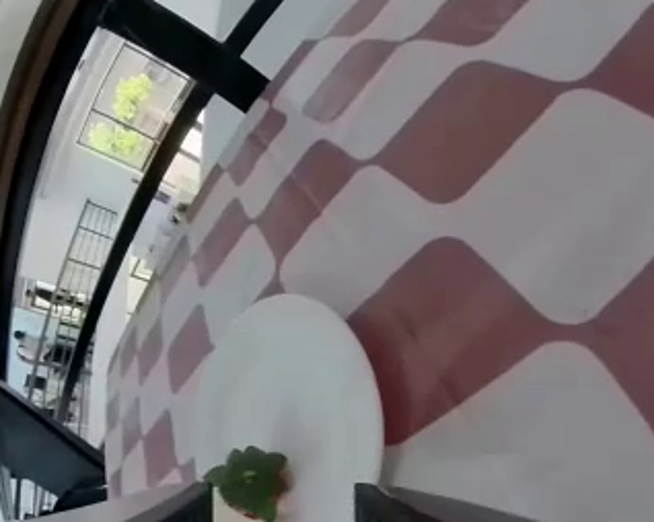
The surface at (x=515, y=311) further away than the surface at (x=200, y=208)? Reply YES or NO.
NO.
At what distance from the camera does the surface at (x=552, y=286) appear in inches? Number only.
4.0
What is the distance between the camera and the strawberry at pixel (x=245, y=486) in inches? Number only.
5.1
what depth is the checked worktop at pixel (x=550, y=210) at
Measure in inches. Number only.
4.4
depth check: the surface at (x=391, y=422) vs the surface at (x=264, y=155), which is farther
surface at (x=264, y=155)
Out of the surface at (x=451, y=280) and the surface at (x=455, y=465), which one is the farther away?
surface at (x=451, y=280)
